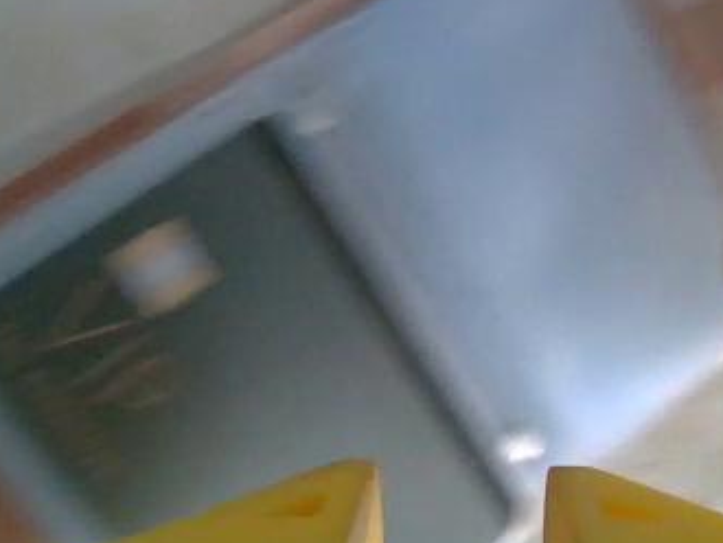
The depth at the surface at (408, 417) is 0.147 m.
The dark credit card at (187, 364) lies at roughly 0.132 m from the camera.
The surface at (566, 237) sits 0.165 m from the camera.
The camera sees the surface at (373, 279) at a depth of 0.144 m.
Between the dark credit card at (187, 364) and the surface at (373, 279), the distance is 0.032 m.
From where the picture was taken, the surface at (684, 268) is about 0.182 m away.
Between the surface at (115, 250) and the surface at (555, 174), the object deeper in the scene is the surface at (555, 174).
